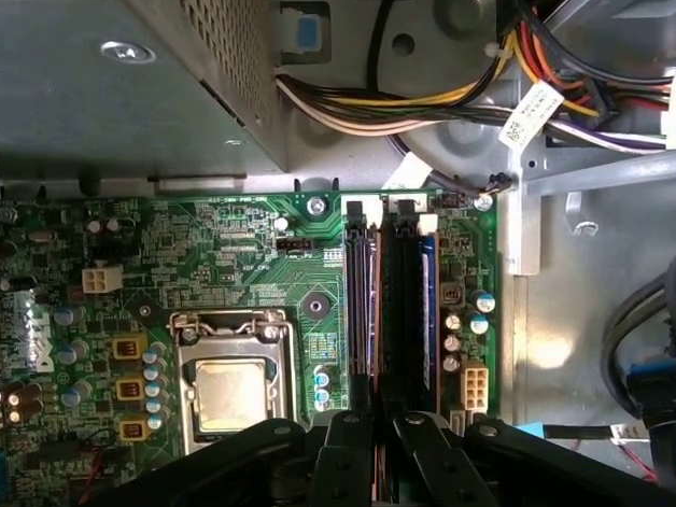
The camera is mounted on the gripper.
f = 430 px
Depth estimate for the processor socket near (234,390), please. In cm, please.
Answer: 18.4 cm
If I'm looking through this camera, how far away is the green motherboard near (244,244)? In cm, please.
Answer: 18.5 cm
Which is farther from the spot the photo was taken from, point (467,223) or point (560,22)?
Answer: point (467,223)
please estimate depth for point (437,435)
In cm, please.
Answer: 10.5 cm
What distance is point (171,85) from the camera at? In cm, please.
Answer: 6.7 cm
